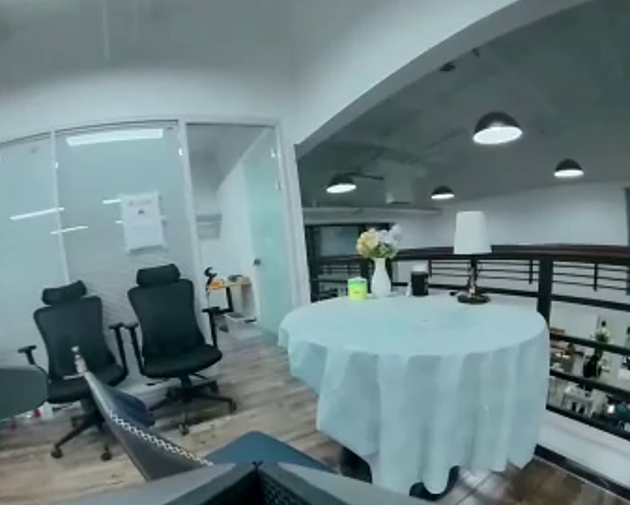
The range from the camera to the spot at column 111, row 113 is 6.6 ft.
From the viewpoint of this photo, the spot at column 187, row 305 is 6.5 ft away.
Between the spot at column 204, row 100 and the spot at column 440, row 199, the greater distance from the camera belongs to the spot at column 440, row 199.
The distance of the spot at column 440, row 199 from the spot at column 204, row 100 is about 18.7 ft.
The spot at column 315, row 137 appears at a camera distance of 9.1 ft.
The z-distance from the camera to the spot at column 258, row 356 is 9.0 ft.
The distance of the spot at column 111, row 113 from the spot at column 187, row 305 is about 6.0 ft.
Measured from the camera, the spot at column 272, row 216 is 10.0 ft away.
